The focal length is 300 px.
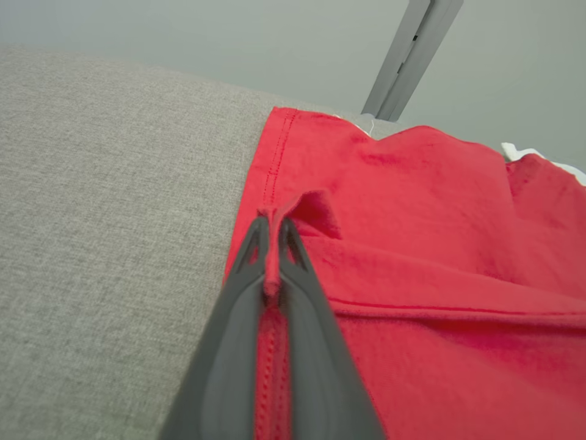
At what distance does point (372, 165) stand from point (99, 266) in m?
0.173

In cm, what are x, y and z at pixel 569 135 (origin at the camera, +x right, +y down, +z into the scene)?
(54.6, -16.7, 60.5)

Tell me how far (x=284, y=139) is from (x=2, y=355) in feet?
0.576

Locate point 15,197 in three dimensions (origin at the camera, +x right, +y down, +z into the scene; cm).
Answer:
(-13.1, -1.0, 12.5)

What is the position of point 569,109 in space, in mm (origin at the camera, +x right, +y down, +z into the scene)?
(514, -206, 567)

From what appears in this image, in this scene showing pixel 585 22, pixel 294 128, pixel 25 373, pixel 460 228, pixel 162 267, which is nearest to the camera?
pixel 25 373

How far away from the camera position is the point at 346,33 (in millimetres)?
480

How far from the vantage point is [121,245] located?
124mm

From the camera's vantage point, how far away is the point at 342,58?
0.508 m

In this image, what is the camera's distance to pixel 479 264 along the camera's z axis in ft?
0.542

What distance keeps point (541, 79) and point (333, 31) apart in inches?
14.83

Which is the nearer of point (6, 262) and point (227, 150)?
point (6, 262)

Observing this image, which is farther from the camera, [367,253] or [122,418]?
[367,253]

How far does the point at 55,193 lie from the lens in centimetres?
13.2

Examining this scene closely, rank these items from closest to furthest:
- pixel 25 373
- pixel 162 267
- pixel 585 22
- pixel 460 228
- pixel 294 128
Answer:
pixel 25 373 < pixel 162 267 < pixel 460 228 < pixel 294 128 < pixel 585 22

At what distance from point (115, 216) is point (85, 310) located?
0.152 feet

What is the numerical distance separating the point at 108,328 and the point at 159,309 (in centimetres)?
1.8

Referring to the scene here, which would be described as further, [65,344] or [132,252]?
[132,252]

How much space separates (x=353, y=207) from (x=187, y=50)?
47.6cm

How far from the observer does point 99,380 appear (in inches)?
3.61

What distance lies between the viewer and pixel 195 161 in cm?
17.1

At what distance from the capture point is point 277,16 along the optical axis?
458 millimetres

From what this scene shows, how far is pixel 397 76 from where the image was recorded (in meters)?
0.538
